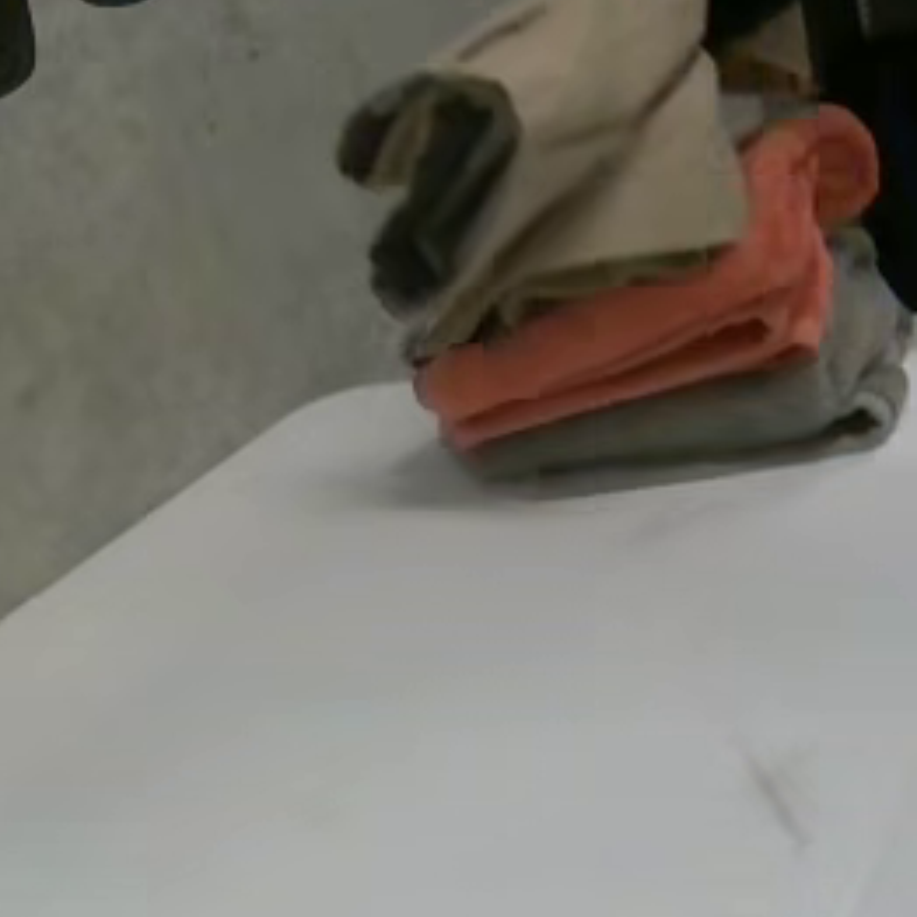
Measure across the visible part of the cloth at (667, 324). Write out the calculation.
Actual span ≈ 21.5 cm
Edge pixels: (505, 436), (878, 181)
Span in the image = sqrt((878 - 505)^2 + (436 - 181)^2) = 452 px
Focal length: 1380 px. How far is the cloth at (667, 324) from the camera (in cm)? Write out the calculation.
Depth = focal length * actual span / span in the image = 1380 * 21.5 / 452 = 65.6 cm
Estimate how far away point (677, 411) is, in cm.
62.8
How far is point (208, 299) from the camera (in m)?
0.948
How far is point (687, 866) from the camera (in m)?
0.398
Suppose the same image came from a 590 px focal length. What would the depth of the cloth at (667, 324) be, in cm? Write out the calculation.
Depth = focal length * actual span / span in the image = 590 * 21.5 / 452 = 28.1 cm
